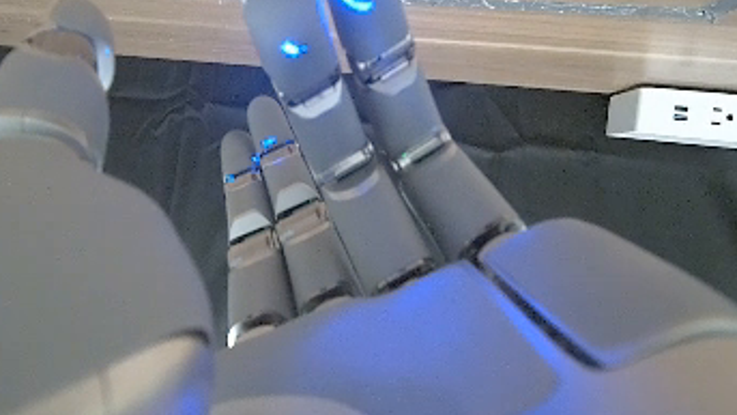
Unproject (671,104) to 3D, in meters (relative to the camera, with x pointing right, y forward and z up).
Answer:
(0.295, 0.508, 0.095)

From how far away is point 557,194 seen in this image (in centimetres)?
58.8

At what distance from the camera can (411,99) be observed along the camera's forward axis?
4.74 inches

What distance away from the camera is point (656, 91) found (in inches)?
19.78

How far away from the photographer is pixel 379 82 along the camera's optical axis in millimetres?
117

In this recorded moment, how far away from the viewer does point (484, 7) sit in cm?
33.2

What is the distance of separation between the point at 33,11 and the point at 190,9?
17.0 cm

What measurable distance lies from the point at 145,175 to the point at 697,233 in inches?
25.76

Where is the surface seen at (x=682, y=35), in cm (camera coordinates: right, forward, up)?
(21.5, 35.6, 11.1)

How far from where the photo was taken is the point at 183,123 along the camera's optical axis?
1.944ft

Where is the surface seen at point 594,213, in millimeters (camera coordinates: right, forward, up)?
(256, 587, -5)

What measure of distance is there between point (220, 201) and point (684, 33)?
479 mm

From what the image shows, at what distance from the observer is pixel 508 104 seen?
584mm

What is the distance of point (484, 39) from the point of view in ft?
1.318

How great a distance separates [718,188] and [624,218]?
9.8cm

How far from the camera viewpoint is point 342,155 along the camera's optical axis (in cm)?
11.6
